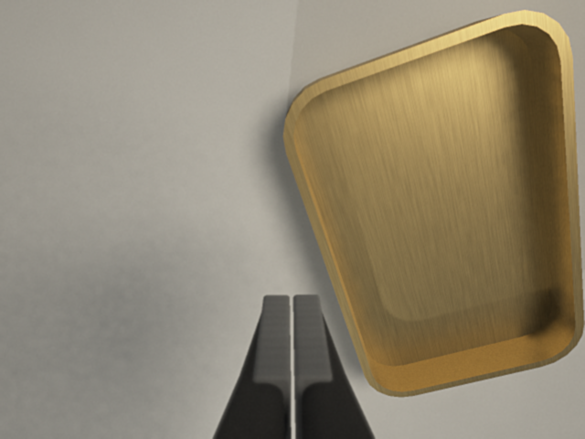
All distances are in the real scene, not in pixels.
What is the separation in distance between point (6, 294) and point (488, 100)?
0.263m

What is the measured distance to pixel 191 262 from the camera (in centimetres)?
19.1

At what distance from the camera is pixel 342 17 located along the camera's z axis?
5.77 inches

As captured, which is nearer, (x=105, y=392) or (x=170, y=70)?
(x=170, y=70)

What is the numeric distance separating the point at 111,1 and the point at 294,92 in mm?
81

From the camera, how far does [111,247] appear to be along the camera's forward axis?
0.620ft

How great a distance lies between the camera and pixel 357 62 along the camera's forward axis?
0.502 ft

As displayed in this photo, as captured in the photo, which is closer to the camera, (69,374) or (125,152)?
(125,152)

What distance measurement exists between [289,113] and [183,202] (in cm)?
7.2

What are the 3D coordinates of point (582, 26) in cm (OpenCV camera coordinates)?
(11.7, -7.7, 14.7)

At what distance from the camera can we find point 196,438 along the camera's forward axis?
24.4cm

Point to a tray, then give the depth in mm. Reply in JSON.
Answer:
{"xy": [449, 202], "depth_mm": 173}

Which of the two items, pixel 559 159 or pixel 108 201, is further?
pixel 108 201

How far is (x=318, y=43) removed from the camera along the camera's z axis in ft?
0.493

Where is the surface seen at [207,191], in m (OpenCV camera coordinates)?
(-0.041, -0.014, 0.176)

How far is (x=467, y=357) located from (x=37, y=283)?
0.788 ft

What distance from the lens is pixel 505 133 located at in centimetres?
16.0

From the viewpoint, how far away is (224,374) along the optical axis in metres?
0.222
